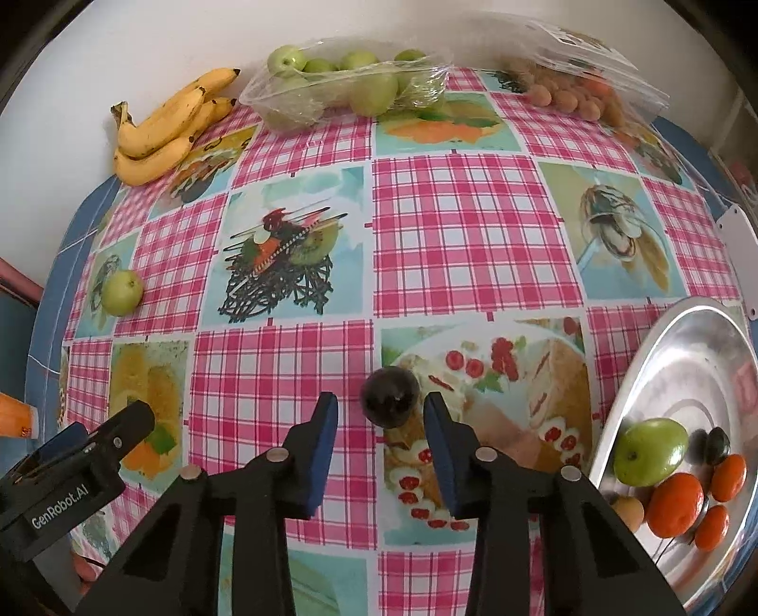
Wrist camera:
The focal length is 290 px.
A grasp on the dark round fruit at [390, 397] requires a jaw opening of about 2.4 cm.
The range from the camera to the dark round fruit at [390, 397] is 11.6 cm.
